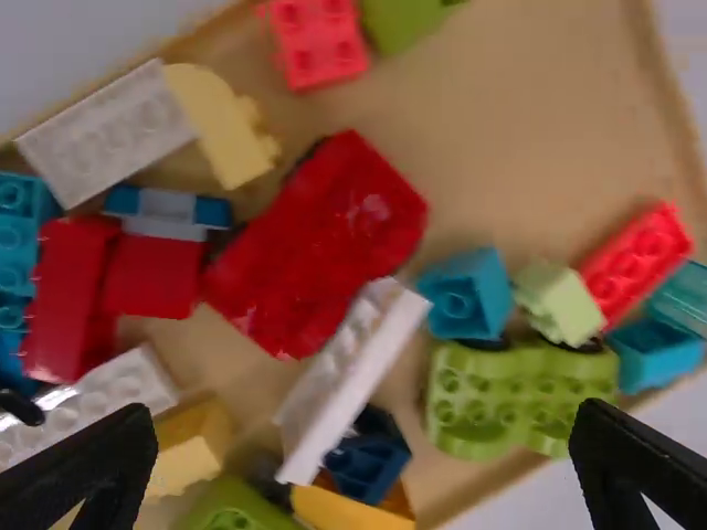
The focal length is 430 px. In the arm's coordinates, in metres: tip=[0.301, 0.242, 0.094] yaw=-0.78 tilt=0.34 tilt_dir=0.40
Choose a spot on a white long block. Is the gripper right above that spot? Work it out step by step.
White long block: at (350, 382)
Spot straight below the gripper: (336, 319)
Error right in the picture: about 0.006 m
Error up in the picture: about -0.027 m
Picture right, in the arm's axes = (cos(yaw), sin(yaw)) = (cos(-0.78), sin(-0.78)) = (0.711, -0.703)
Picture up, in the arm's axes = (-sin(yaw), cos(yaw)) = (0.703, 0.711)
Move = error right * picture right + error up * picture up = 0.006 * (0.711, -0.703) + (-0.027) * (0.703, 0.711) = (-0.015, -0.023) m
Target = tip + move = (0.301, 0.242) + (-0.015, -0.023) = (0.286, 0.219) m
Distance to move = sqrt((-0.015)^2 + (-0.023)^2) = 0.027 m
Lined up (within 0.02 m)? 0.027 >= 0.02, so no
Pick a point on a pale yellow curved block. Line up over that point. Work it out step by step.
Pale yellow curved block: at (228, 124)
Spot straight below the gripper: (336, 319)
Error right in the picture: about -0.041 m
Error up in the picture: about 0.079 m
Picture right, in the arm's axes = (cos(yaw), sin(yaw)) = (cos(-0.78), sin(-0.78)) = (0.711, -0.703)
Picture up, in the arm's axes = (-sin(yaw), cos(yaw)) = (0.703, 0.711)
Move = error right * picture right + error up * picture up = -0.041 * (0.711, -0.703) + 0.079 * (0.703, 0.711) = (0.026, 0.085) m
Target = tip + move = (0.301, 0.242) + (0.026, 0.085) = (0.327, 0.327) m
Distance to move = sqrt(0.026^2 + 0.085^2) = 0.089 m
Already lined up (within 0.02 m)? 0.089 >= 0.02, so no
